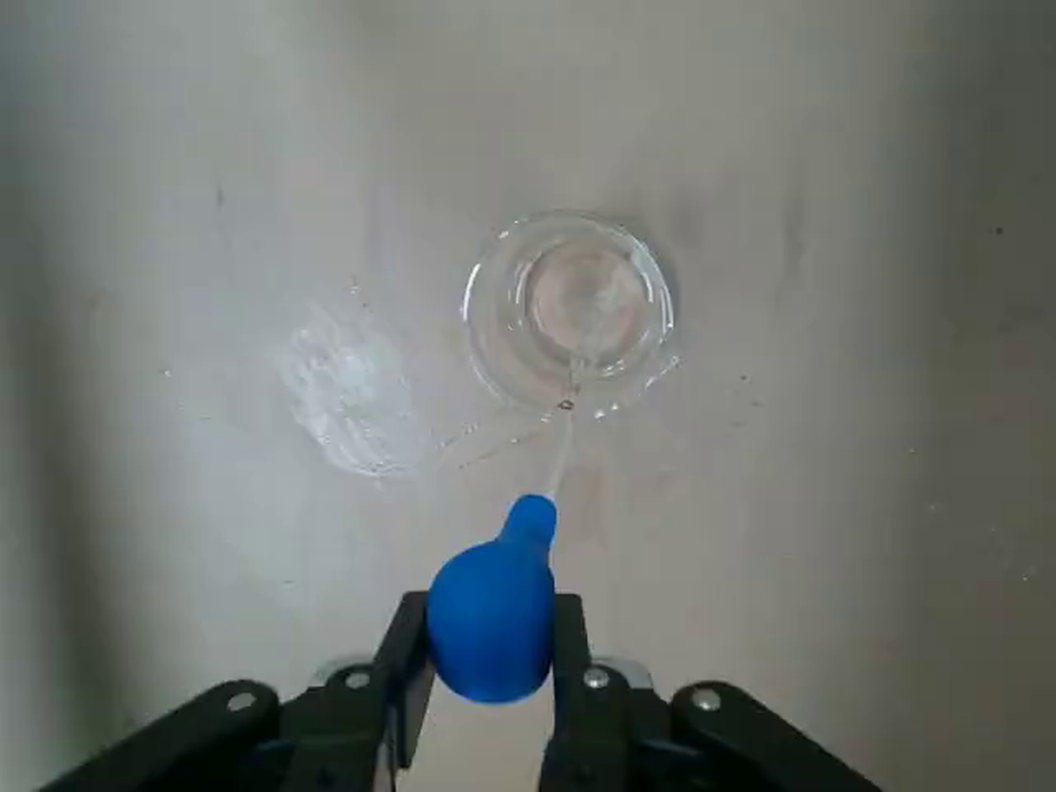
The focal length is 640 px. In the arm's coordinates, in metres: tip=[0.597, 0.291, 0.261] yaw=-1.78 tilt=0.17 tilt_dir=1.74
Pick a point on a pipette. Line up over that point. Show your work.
Pipette: pixel (492, 624)
Where the gripper would land: (495, 622)
Error right in the image ≈ 0.005 m
Error up in the image ≈ 0.012 m
Image right, in the arm's axes = (cos(yaw), sin(yaw)) = (cos(-1.78), sin(-1.78)) = (-0.208, -0.978)
Image up, in the arm's axes = (-sin(yaw), cos(yaw)) = (0.978, -0.208)
Move = error right × image right + error up × image up = 0.005 × (-0.208, -0.978) + 0.012 × (0.978, -0.208) = (0.011, -0.007) m
New position = tip + move = (0.597, 0.291) + (0.011, -0.007) = (0.608, 0.284) m
Distance to move = √(0.011² + (-0.007)²) = 0.013 m
Lined up to begin with (within 0.02 m)? 0.013 < 0.02, so yes
